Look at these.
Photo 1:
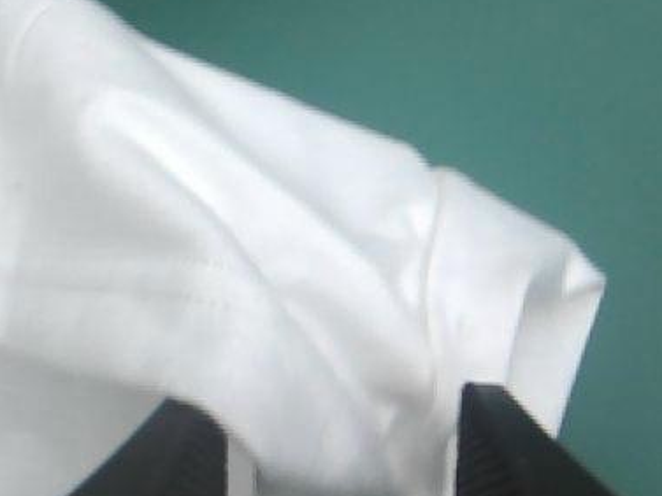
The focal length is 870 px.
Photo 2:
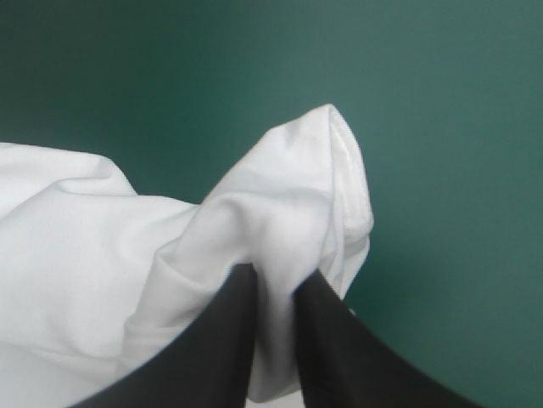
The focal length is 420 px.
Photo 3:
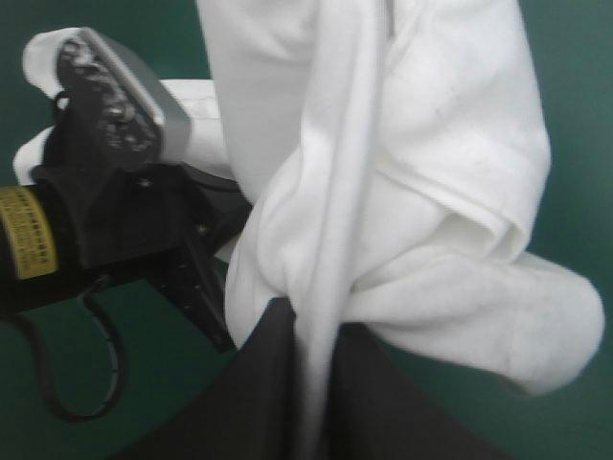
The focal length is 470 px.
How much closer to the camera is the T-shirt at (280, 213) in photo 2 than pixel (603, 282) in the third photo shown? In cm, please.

12 centimeters.

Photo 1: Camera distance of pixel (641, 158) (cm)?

Around 21 centimeters.

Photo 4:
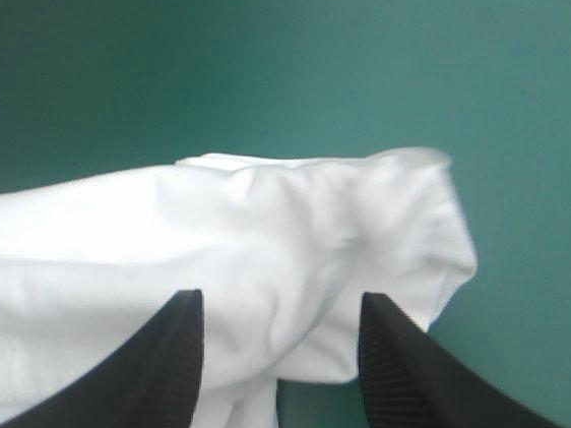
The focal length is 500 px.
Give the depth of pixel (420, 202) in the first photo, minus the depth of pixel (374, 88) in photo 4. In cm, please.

-3 centimeters.

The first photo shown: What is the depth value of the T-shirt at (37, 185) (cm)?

Around 18 centimeters.

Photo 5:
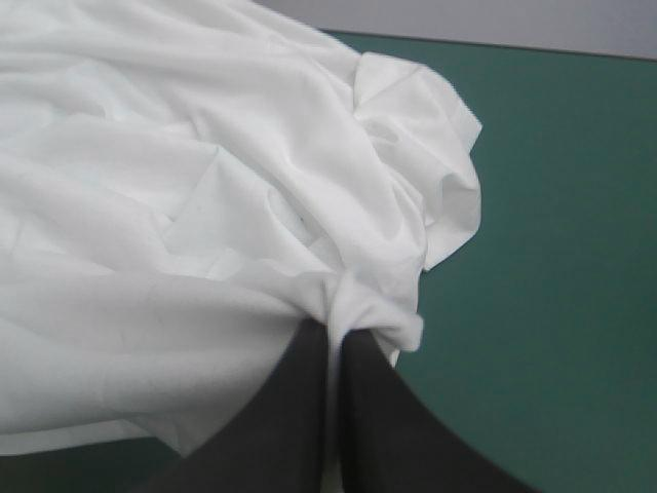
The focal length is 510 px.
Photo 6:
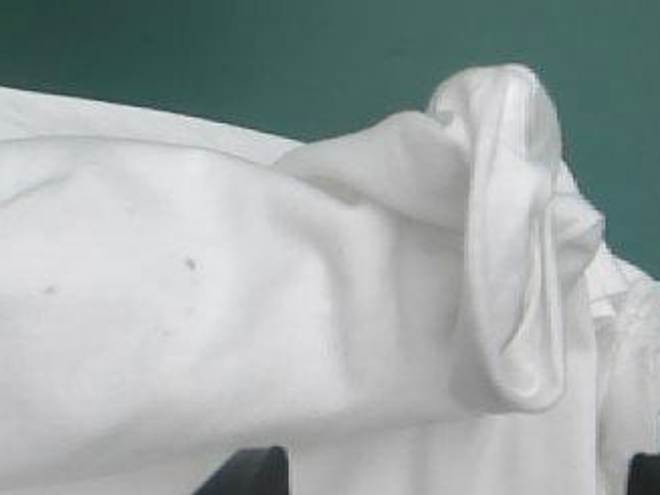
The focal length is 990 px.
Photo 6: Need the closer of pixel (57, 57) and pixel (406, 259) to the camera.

Pixel (406, 259).

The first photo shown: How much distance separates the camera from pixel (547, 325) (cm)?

Around 19 centimeters.

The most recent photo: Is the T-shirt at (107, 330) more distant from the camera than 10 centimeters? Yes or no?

Yes.

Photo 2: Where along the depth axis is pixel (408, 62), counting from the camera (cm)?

Around 18 centimeters.

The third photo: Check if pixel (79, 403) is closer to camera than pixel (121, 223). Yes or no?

No.

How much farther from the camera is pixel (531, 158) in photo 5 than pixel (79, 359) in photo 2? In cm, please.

19 centimeters.

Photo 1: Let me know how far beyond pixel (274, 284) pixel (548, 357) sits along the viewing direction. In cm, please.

Around 3 centimeters.

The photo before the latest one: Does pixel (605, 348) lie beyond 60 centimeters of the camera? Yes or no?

No.

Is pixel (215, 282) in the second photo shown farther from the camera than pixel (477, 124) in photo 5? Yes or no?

No.

